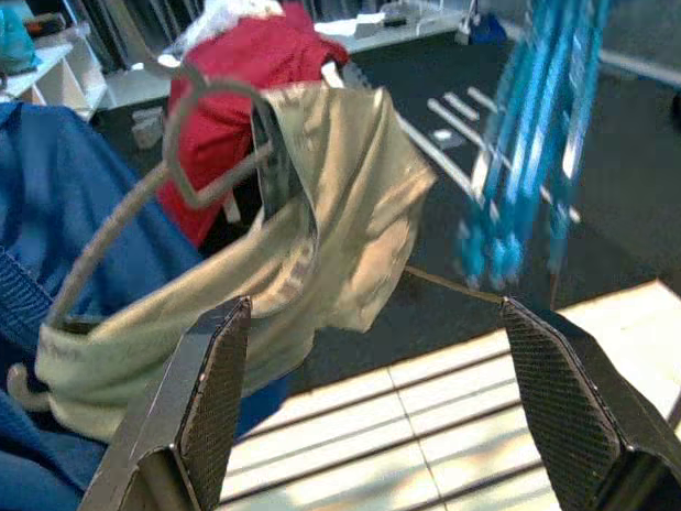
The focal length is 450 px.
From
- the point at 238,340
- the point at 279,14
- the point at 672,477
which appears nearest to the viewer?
the point at 672,477

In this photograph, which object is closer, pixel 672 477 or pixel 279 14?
pixel 672 477

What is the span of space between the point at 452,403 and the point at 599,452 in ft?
2.832

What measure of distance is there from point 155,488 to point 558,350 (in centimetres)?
7.4

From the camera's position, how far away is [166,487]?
0.068 metres

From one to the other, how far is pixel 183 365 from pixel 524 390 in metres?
0.074

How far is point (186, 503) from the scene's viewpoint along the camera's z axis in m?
0.071

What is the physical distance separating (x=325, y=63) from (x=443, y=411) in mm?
869

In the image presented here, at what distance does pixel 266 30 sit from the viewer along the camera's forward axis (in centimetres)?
129.3

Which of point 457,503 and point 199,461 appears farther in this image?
point 457,503

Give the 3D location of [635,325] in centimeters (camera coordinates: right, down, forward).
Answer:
(60.2, 14.2, 90.6)

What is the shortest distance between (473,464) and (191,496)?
83.7cm

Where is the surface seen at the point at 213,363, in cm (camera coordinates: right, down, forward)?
(-2.3, 2.0, 8.1)

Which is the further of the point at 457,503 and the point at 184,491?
the point at 457,503

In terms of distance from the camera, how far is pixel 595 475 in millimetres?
72

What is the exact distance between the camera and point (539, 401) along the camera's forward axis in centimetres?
9.4

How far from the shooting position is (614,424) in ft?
0.230

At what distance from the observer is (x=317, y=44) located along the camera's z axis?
1.172m

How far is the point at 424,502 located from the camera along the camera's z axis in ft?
2.490

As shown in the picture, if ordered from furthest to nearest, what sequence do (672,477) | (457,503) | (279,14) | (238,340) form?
(279,14) → (457,503) → (238,340) → (672,477)

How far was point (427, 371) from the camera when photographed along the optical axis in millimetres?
937

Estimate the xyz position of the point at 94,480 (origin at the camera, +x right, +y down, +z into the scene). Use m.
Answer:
(-0.037, 0.034, 0.067)

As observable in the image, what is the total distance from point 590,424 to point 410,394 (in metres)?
0.871
